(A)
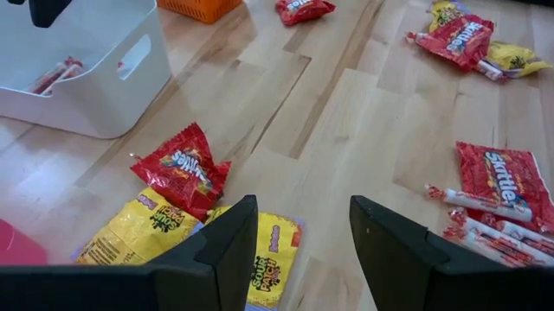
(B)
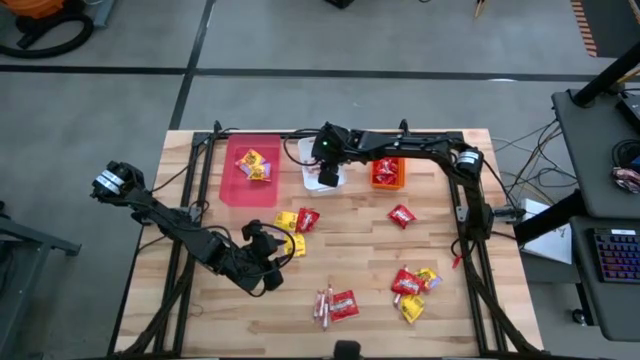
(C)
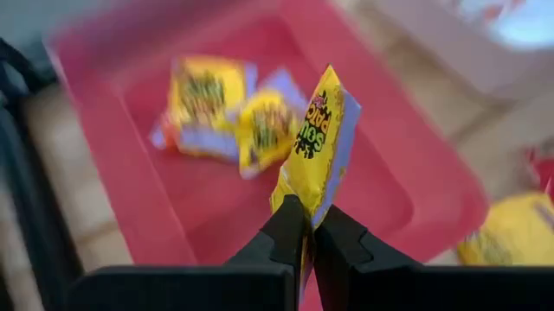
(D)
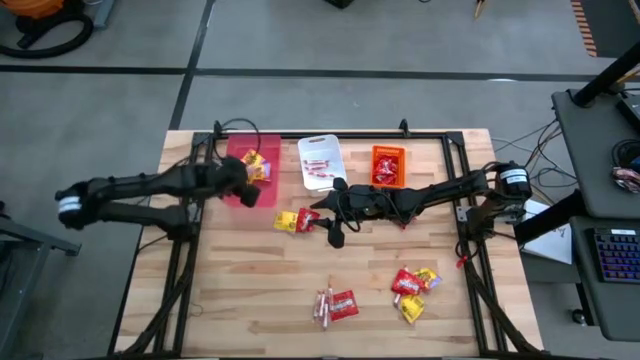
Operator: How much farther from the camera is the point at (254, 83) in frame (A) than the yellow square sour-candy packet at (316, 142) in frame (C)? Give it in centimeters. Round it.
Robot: 25cm
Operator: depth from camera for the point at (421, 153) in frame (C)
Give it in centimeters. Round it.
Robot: About 23cm
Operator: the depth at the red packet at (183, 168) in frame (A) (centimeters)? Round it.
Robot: About 24cm
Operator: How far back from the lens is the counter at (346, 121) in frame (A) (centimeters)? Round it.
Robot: About 30cm
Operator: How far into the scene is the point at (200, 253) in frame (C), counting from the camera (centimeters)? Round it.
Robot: About 21cm
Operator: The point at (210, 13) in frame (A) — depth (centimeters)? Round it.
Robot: About 39cm
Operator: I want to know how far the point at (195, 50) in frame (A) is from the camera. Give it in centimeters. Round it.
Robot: About 37cm
